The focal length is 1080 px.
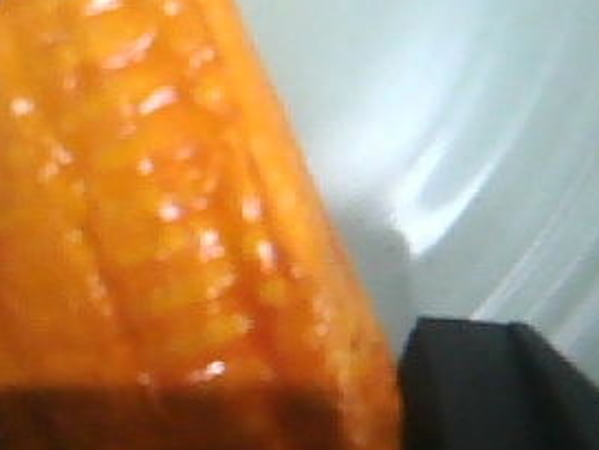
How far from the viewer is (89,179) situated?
0.274 ft

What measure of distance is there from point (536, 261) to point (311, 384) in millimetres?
53

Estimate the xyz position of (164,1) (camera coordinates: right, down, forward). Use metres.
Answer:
(-0.011, -0.018, 0.084)

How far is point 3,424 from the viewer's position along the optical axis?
0.299 feet

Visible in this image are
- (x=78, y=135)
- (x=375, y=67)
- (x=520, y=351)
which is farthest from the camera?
(x=375, y=67)

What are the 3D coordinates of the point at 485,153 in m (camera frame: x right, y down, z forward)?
(0.023, -0.009, 0.135)

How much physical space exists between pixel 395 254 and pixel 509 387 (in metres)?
0.034

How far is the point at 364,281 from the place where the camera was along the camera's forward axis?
0.135 meters

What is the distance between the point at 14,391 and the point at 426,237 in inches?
2.44

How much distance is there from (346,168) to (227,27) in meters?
0.046

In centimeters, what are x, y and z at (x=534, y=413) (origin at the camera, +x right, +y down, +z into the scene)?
(2.1, 1.7, 10.1)

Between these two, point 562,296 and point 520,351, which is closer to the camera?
point 520,351

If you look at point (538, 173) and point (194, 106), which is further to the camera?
point (538, 173)

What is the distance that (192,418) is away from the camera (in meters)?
0.090

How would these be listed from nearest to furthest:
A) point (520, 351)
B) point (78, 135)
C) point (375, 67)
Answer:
point (78, 135) → point (520, 351) → point (375, 67)

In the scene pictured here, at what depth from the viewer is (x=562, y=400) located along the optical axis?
9.7 centimetres

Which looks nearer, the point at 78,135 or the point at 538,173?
the point at 78,135

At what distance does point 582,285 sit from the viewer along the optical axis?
136 mm

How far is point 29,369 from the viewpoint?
8.8 cm

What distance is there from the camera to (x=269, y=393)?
9.1 centimetres

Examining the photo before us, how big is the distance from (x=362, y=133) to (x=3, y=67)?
5.9 cm

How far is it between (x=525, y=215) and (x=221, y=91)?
6.1 centimetres

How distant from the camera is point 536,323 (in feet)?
0.451
